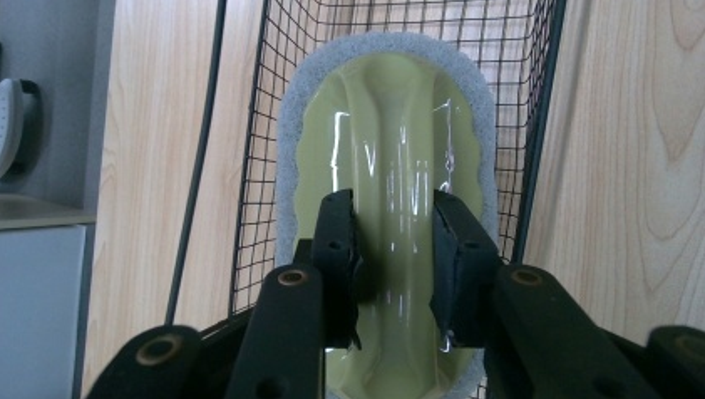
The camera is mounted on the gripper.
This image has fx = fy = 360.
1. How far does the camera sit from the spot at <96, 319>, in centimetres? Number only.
38.4
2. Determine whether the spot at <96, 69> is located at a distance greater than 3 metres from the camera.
No
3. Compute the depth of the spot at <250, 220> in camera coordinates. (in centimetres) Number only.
29.4
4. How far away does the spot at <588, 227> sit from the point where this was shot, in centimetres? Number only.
20.4
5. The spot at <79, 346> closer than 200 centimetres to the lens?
Yes
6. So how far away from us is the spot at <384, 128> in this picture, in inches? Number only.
3.4
